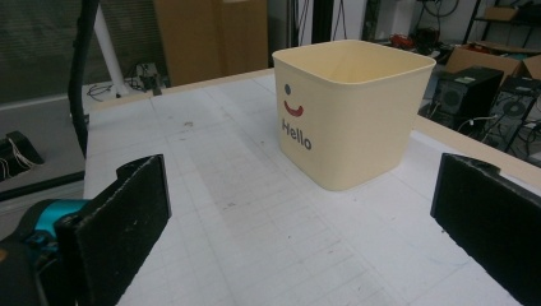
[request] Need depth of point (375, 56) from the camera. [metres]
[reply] ~0.397 metres
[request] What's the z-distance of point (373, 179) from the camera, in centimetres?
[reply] ~36.9 centimetres
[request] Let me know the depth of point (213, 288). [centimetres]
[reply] ~24.6 centimetres
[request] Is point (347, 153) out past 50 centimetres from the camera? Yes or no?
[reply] No
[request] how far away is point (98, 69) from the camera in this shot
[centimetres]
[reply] ~239.7 centimetres
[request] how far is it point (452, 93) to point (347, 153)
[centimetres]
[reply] ~164.4 centimetres
